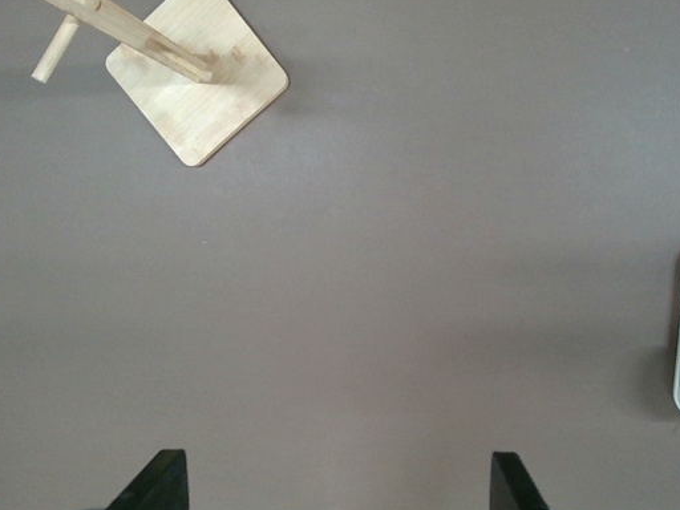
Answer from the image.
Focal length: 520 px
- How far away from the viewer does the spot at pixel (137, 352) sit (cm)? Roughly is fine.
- 68 cm
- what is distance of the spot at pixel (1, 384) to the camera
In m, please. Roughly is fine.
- 0.71 m
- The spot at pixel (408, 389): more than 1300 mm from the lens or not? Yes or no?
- No
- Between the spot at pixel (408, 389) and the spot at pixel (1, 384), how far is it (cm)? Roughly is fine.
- 55 cm
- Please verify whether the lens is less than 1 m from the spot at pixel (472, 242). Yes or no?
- Yes
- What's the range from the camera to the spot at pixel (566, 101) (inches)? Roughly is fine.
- 23 in
